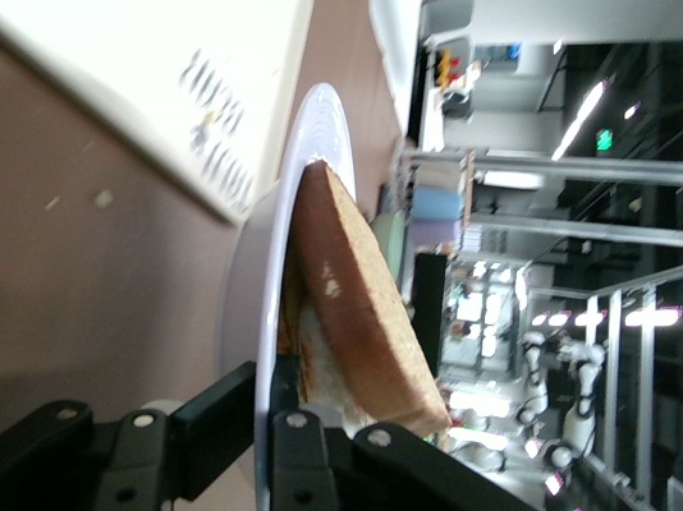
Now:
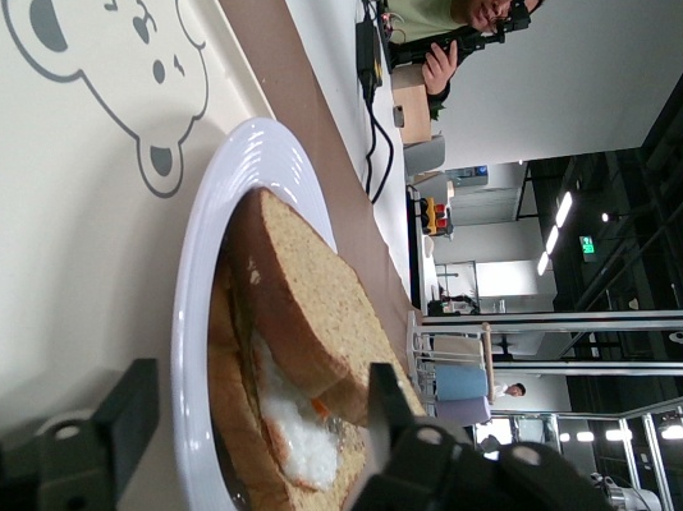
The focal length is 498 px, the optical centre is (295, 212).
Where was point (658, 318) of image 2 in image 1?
[640, 170]
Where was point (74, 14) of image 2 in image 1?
out of view
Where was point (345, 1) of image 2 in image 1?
out of view
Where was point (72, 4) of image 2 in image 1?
out of view
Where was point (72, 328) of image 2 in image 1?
out of view
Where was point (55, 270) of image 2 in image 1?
out of view
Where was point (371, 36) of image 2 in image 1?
out of view
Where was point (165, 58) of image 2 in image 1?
out of view
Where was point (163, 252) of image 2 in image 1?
out of view
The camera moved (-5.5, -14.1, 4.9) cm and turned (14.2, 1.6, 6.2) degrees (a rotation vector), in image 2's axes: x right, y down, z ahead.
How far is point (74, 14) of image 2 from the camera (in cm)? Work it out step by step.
Same point in image 1: out of view, so can't triangulate
Depth ≈ 16.7 cm
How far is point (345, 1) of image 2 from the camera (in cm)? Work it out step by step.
Same point in image 1: out of view, so can't triangulate
Depth ≈ 78.3 cm
